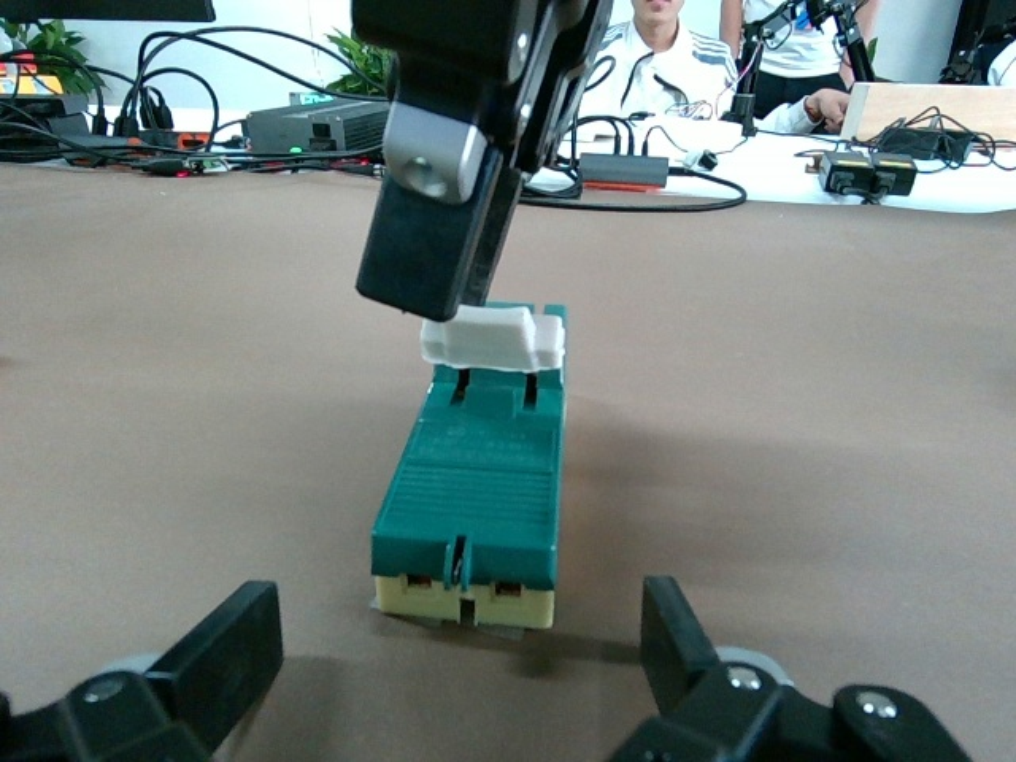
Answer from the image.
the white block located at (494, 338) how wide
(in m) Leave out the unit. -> 0.019
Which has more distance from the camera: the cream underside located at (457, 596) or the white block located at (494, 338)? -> white block
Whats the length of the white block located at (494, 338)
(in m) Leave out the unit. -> 0.043
